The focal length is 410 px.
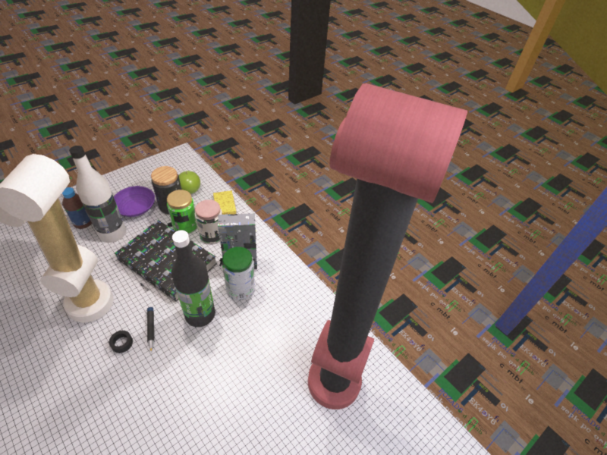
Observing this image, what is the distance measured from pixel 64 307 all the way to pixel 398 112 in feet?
3.155

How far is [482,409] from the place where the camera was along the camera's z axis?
1.660 m

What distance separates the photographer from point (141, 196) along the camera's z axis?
1.294 metres

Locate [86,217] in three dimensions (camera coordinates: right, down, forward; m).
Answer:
(-0.624, -0.029, 1.190)

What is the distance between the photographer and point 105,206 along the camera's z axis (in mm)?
1087

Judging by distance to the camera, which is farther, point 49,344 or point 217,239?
point 217,239

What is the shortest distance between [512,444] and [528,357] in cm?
39.9

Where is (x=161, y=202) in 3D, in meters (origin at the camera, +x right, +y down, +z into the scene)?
(-0.418, -0.073, 1.223)

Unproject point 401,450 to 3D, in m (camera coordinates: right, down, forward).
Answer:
(0.204, 0.463, 0.861)

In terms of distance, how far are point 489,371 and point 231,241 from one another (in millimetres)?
1345

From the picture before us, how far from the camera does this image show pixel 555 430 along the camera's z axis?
5.319 feet

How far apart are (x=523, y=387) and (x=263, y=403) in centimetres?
133.0

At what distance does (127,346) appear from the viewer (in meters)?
0.960

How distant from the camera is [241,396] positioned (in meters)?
0.915

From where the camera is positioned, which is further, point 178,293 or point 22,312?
point 22,312

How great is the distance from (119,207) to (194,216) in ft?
0.831

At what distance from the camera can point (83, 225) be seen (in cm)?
120.0

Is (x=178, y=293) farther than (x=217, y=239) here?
No

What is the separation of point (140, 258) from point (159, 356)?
280mm

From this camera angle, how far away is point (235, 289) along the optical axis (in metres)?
1.034

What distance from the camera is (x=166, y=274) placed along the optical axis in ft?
3.542
